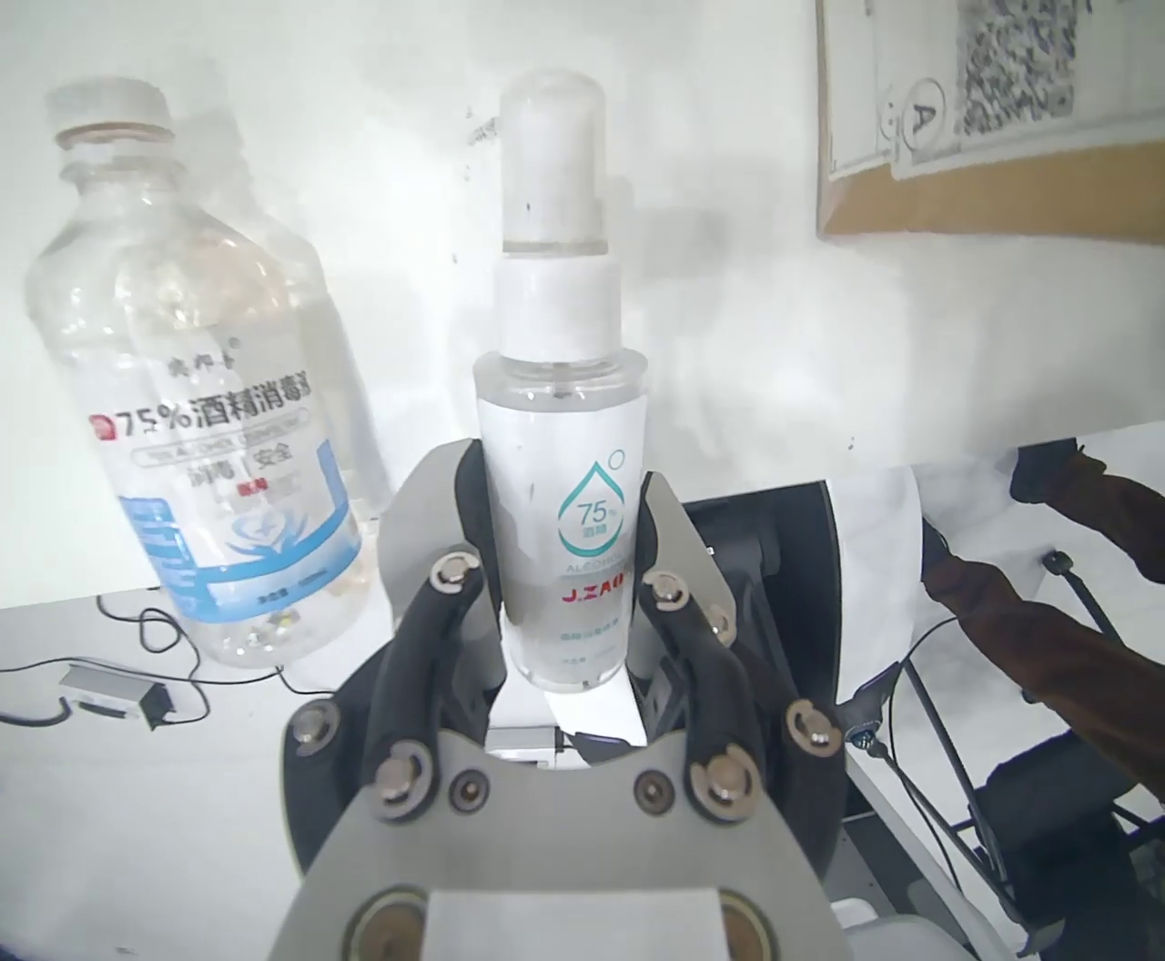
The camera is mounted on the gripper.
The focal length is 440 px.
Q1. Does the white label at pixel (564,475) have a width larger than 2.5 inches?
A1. no

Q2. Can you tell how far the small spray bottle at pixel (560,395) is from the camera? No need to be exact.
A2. 9 centimeters

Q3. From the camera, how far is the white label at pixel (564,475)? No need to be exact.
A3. 10 centimeters

